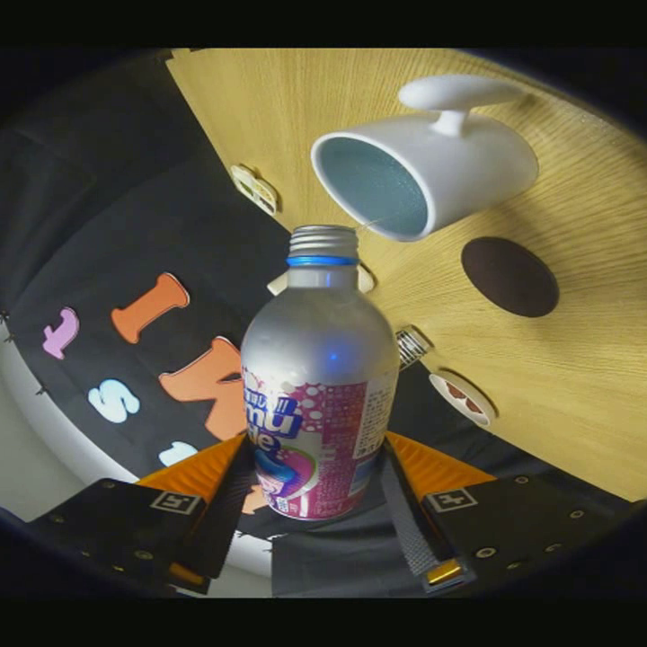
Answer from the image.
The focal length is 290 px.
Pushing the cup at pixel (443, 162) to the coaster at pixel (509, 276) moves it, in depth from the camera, farther
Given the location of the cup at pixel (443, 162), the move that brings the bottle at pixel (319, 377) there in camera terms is 2 in to the right, 3 in up and 1 in back.
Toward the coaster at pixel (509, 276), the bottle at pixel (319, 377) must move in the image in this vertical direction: up.
